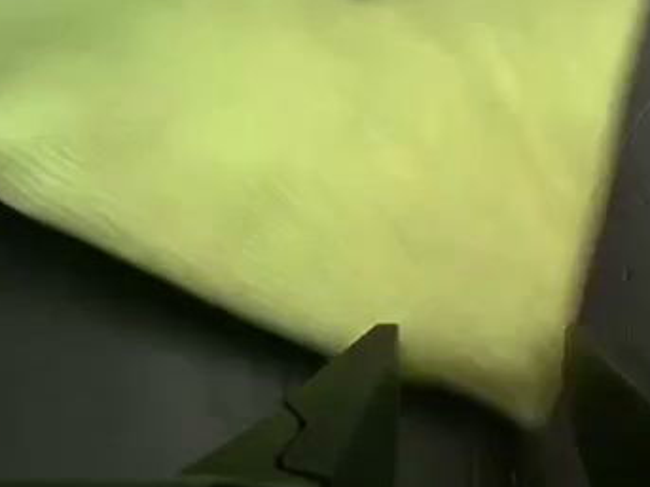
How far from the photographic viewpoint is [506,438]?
12.4cm

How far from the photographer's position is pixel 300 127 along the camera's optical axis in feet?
0.502

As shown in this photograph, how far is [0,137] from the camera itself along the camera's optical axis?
0.140 meters

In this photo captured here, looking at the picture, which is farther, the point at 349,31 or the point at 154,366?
the point at 349,31

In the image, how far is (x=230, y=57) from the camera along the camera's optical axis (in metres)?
0.162

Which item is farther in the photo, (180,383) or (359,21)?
(359,21)

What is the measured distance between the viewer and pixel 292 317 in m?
0.134

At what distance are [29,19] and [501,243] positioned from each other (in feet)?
0.405

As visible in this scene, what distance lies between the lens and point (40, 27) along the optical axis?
15.8cm

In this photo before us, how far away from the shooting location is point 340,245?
14.1 cm

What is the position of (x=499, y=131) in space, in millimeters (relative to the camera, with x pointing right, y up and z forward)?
(45, 29, 154)

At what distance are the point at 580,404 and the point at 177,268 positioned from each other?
8.6 centimetres

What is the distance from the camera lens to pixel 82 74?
0.153 metres

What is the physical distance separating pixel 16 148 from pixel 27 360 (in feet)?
0.144

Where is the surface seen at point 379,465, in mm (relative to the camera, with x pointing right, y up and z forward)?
(8, -30, 84)

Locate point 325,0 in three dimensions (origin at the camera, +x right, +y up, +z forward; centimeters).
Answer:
(0.1, 6.7, 17.3)

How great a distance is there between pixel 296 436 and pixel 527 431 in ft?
0.248

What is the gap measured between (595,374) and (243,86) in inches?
4.34

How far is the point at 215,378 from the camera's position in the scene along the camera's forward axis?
0.128 meters
